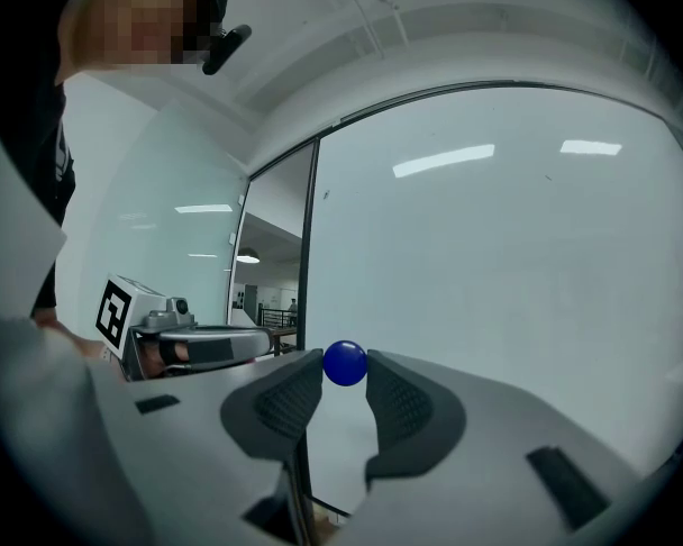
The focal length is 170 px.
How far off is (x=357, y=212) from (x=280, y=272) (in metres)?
4.138

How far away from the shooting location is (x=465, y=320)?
0.180 meters

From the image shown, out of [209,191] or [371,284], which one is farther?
[209,191]

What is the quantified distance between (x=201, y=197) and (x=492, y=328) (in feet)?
4.848

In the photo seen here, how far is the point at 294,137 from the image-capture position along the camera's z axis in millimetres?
1041

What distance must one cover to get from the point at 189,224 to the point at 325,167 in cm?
106.4

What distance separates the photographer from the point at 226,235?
3.672 ft

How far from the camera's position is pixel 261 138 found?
4.508 ft

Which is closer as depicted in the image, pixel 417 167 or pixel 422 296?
pixel 422 296

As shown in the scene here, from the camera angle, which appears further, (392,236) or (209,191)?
(209,191)

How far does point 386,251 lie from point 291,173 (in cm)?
225.7

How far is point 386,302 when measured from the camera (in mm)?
235

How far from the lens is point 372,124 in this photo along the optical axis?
0.986 ft

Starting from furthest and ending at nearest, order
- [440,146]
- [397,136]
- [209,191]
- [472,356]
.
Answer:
[209,191]
[397,136]
[440,146]
[472,356]

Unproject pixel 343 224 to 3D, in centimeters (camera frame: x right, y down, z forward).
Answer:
(0.3, -8.7, 29.3)

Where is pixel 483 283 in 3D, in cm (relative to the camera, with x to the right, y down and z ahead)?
(17.7, 1.5, 17.5)

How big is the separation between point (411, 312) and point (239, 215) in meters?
1.474

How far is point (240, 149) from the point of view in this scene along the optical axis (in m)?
1.433

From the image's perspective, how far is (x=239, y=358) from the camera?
129 millimetres

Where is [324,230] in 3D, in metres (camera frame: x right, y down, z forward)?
(-0.033, -0.079, 0.312)

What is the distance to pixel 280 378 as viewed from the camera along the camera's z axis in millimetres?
66

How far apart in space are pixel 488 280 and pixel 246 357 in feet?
0.916

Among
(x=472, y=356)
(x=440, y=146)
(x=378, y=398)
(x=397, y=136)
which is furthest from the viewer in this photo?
(x=397, y=136)
